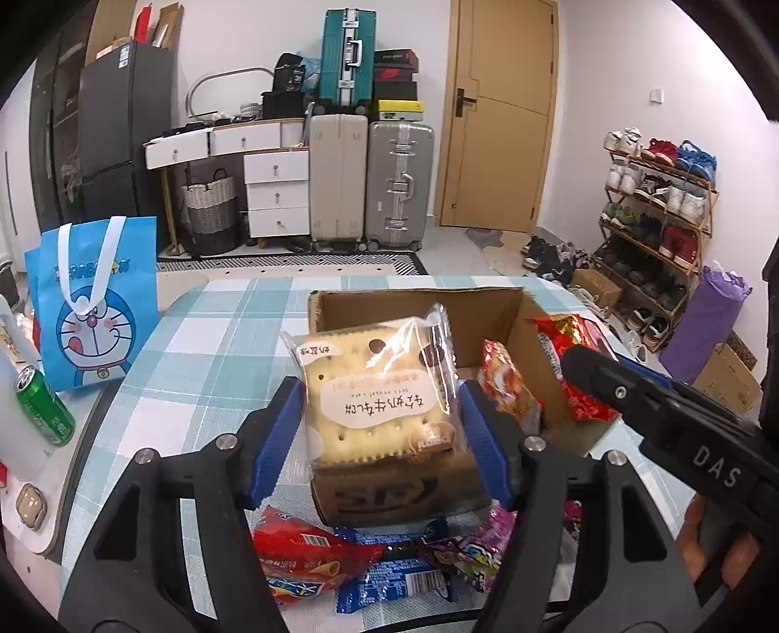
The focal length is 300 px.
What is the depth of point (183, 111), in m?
1.51
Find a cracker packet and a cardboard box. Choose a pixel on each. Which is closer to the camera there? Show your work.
Cracker packet: pixel (380, 385), depth ≈ 11.5 cm
Cardboard box: pixel (393, 491), depth ≈ 14.0 cm
Depths: 11.5 < 14.0
Closer to the camera: cracker packet
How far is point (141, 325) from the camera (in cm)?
38.2
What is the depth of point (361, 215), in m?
1.73
